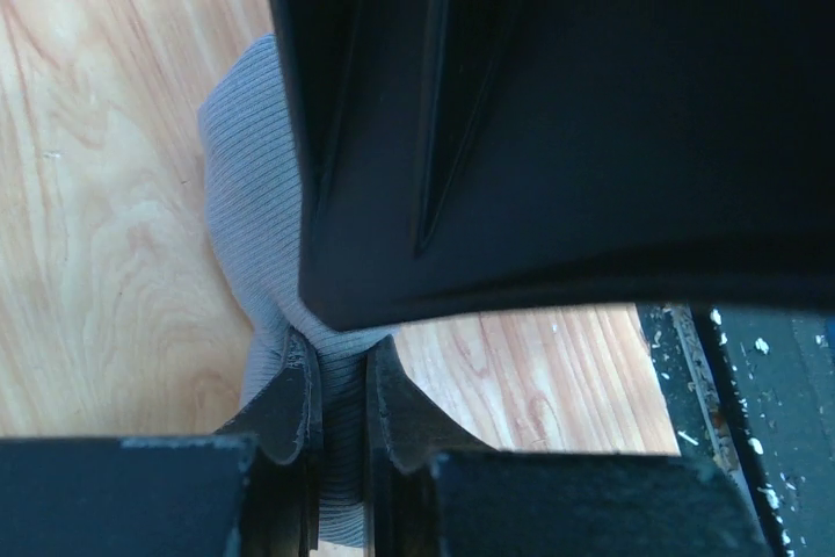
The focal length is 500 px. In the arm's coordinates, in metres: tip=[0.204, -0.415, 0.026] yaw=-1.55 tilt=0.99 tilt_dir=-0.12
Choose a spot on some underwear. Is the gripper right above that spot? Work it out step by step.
Underwear: pixel (253, 208)
Spot straight below the gripper: (334, 340)
Offset right in the picture ~ -0.029 m
Offset up in the picture ~ 0.034 m
Picture right, in the arm's axes = (cos(yaw), sin(yaw)) = (cos(-1.55), sin(-1.55)) = (0.021, -1.000)
Picture up, in the arm's axes = (-sin(yaw), cos(yaw)) = (1.000, 0.021)
Move = offset right * picture right + offset up * picture up = -0.029 * (0.021, -1.000) + 0.034 * (1.000, 0.021) = (0.033, 0.030) m
Target = tip + move = (0.204, -0.415) + (0.033, 0.030) = (0.237, -0.385) m
Length of the move = sqrt(0.033**2 + 0.030**2) = 0.045 m
Lined up (within 0.02 m)? 0.045 >= 0.02, so no
